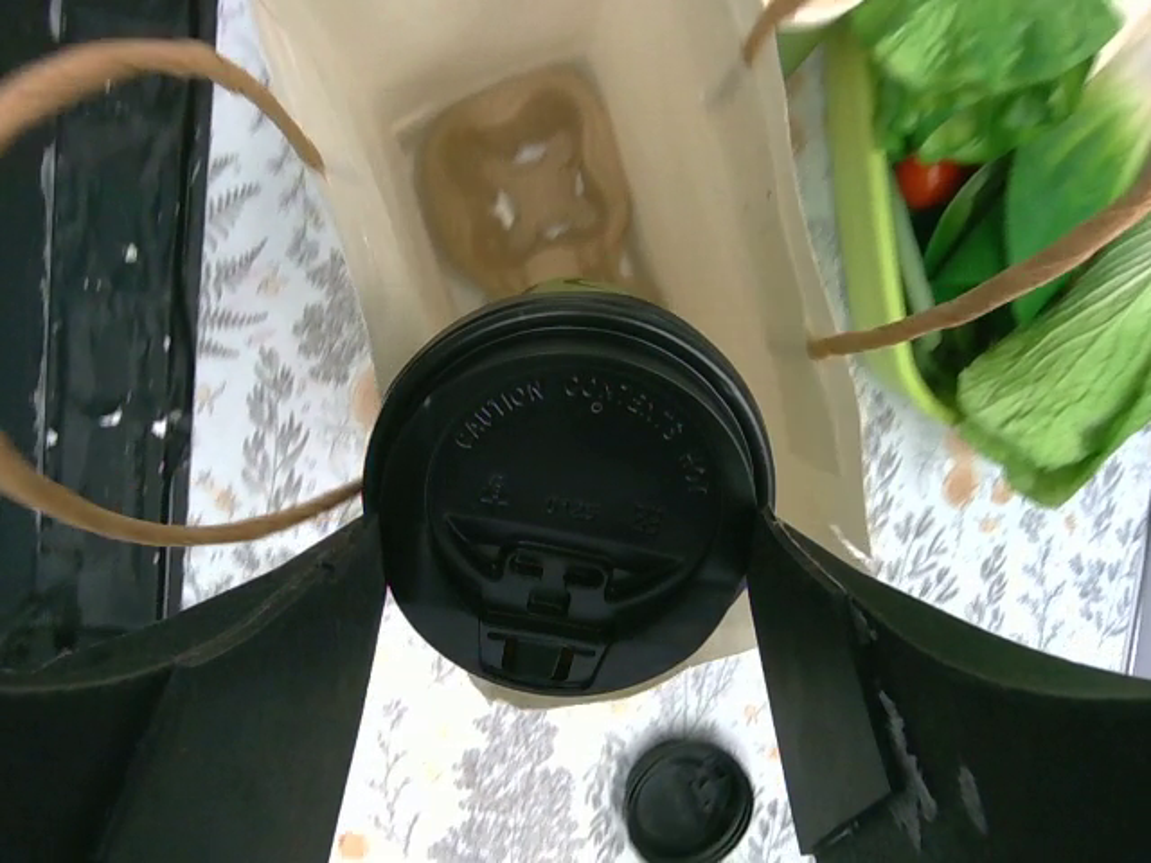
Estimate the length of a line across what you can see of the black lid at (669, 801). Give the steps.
Physical size ≈ 9.1 cm
Edges: (624, 801), (752, 801)
Size in pixels = 752 - 624 = 128 px
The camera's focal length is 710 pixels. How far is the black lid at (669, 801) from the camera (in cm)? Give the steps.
Depth = focal length * physical size / size in pixels = 710 * 9.1 / 128 = 50.5 cm
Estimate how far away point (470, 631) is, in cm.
15.0
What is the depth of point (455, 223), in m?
0.400
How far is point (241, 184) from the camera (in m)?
0.399
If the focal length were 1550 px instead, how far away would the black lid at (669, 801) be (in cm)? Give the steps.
Depth = focal length * physical size / size in pixels = 1550 * 9.1 / 128 = 110.2 cm
